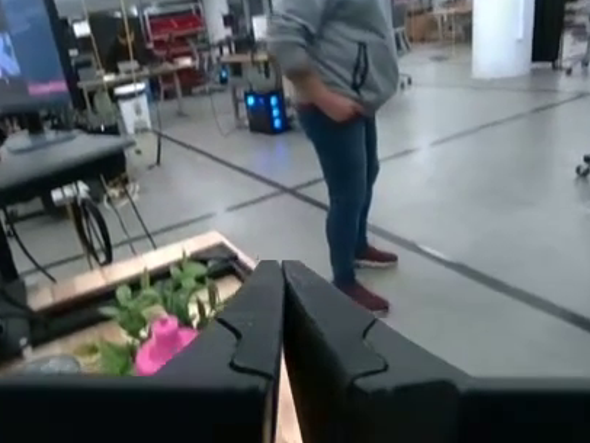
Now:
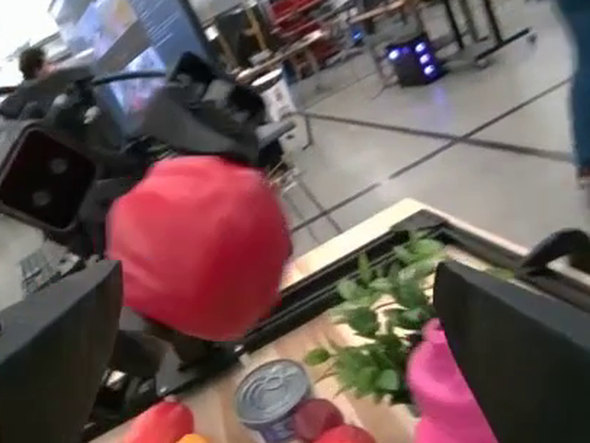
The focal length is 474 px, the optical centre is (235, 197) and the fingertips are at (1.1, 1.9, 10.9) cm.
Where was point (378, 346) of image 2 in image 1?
[134, 342]
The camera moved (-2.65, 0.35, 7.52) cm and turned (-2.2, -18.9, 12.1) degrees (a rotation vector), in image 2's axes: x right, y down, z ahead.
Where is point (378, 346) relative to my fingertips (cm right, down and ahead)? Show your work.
Same point in image 1: (134, 342)
Lens distortion: small
Corrected for the turn = (134, 342) rotated by (2.2, 18.9, -12.1) degrees = (321, 323)
Shift in x = 321 − 378 = -57 px
Pixels from centre = 321 − 235 = 86 px
Depth = (focal length × move right − pixels from centre × move ahead) / shift = (474 × (-2.65) − 86 × 7.52) / (-57) = (-1256.1 − 646.72) / (-57) = -1902.82 / (-57) = 33.4 cm
Right of the camera = (x − centre x) × depth / focal length = (378 − 235) × 33.4 / 474 = 10.1 cm
Down from the camera = (y − centre y) × depth / focal length = (346 − 197) × 33.4 / 474 = 10.5 cm
From the fingertips = (right, down, depth) − fingertips = (10.1, 10.5, 33.4) − (1.1, 1.9, 10.9) = (9.0, 8.6, 22.5) cm
Between the fingers? no
